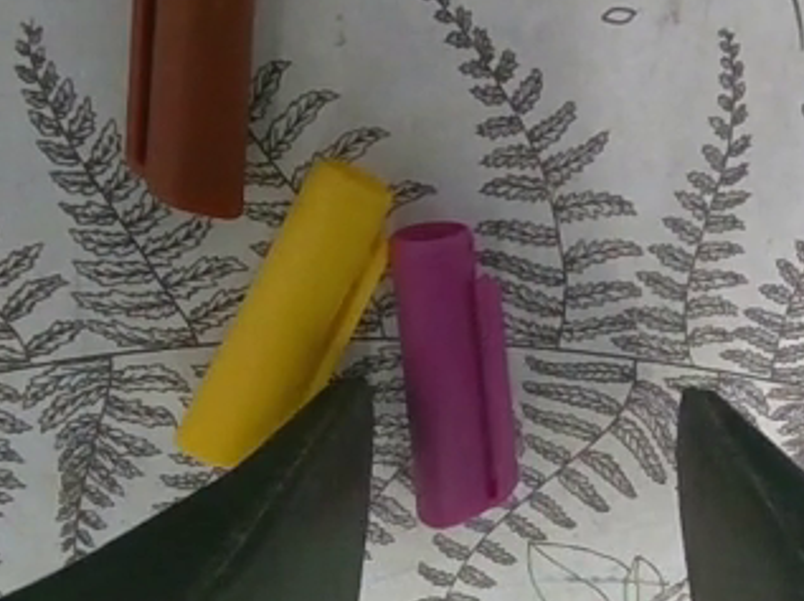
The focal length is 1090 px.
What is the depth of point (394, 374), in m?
0.15
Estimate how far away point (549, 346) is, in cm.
15.5
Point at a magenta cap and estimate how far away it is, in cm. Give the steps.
Position in the image: (450, 308)
Edges: (408, 378), (509, 367)
Size in pixels = √((509 − 408)² + (378 − 367)²) = 102 px
Physical size ≈ 1.3 cm
Depth = focal length × physical size ÷ size in pixels = 1090 × 1.3 ÷ 102 = 13.9 cm
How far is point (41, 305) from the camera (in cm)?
14.0
